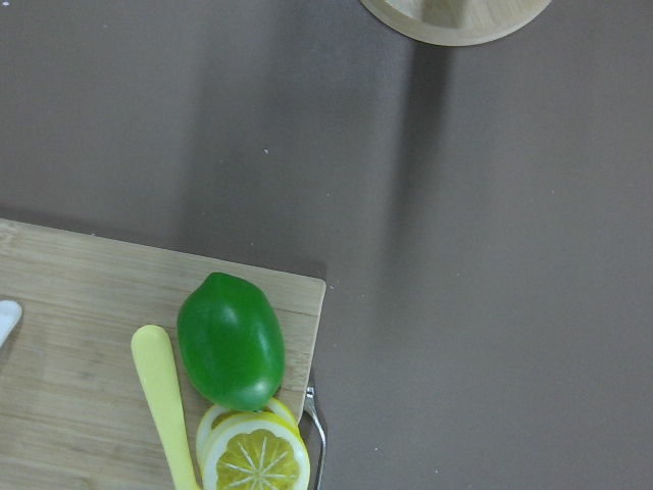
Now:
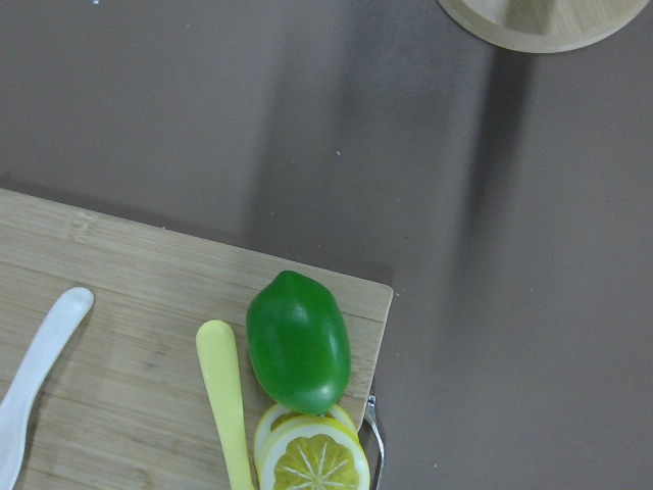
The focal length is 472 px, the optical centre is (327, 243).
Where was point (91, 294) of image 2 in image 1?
[19, 307]
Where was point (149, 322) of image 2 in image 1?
[82, 331]
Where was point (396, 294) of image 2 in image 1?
[329, 287]
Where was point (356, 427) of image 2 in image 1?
[296, 418]
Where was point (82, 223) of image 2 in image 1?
[5, 234]
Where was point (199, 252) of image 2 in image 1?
[129, 258]
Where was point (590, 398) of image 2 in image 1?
[516, 374]
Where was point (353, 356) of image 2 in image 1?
[289, 351]
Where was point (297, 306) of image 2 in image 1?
[225, 308]
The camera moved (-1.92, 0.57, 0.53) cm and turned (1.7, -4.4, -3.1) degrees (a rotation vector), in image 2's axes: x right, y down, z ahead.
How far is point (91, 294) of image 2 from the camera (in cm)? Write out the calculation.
Same point in image 1: (19, 307)
Lens distortion: small
Corrected for the turn = (19, 307) rotated by (-1.7, 4.4, 3.1) degrees = (64, 303)
Parallax in x = 64 − 91 = -27 px
Pixels from centre = 64 − 327 = -263 px
Depth = (focal length × move right − pixels from centre × move ahead) / parallax = (472 × (-1.92) − (-263) × 0.53) / (-27) = (-906.24 − (-139.39)) / (-27) = -766.85 / (-27) = 28.4 cm
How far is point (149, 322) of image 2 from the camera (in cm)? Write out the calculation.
Same point in image 1: (82, 331)
Lens distortion: small
Corrected for the turn = (82, 331) rotated by (-1.7, 4.4, 3.1) degrees = (121, 330)
Parallax in x = 121 − 149 = -28 px
Pixels from centre = 121 − 327 = -206 px
Depth = (focal length × move right − pixels from centre × move ahead) / parallax = (472 × (-1.92) − (-206) × 0.53) / (-28) = (-906.24 − (-109.18)) / (-28) = -797.06 / (-28) = 28.5 cm
